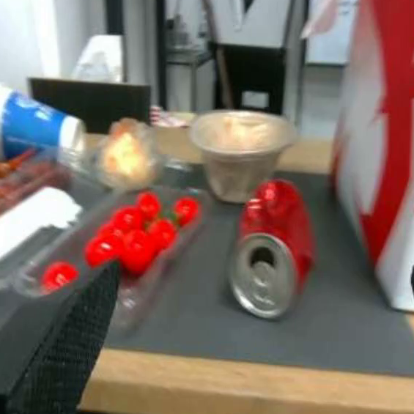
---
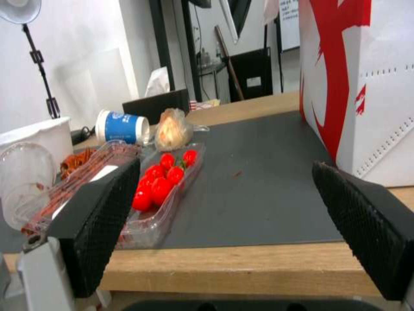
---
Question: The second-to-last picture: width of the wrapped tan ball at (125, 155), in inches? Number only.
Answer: 3.2

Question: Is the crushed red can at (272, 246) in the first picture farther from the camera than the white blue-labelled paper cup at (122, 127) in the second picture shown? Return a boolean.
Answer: False

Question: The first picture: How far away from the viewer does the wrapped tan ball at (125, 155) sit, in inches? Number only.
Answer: 18.9

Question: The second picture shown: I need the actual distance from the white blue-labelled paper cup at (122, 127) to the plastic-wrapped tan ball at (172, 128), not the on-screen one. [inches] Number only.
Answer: 6.1

